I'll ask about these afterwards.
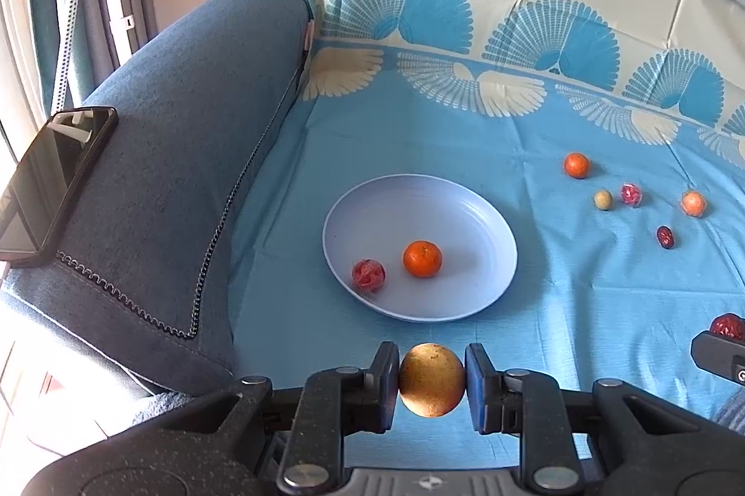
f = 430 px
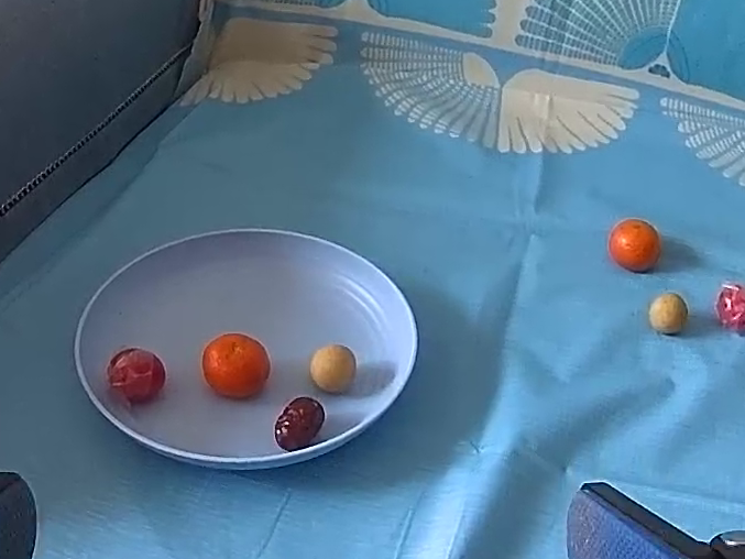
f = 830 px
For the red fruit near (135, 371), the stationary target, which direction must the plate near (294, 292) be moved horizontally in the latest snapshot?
left
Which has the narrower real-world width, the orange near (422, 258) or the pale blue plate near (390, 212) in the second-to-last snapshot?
the orange
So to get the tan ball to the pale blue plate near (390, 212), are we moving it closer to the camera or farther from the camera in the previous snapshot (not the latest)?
farther
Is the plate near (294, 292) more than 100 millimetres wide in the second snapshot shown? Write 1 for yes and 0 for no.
1
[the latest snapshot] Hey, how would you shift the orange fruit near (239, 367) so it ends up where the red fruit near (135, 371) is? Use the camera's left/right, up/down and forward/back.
left by 58 millimetres, down by 2 millimetres, back by 6 millimetres
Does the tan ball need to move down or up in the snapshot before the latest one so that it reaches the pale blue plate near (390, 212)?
up
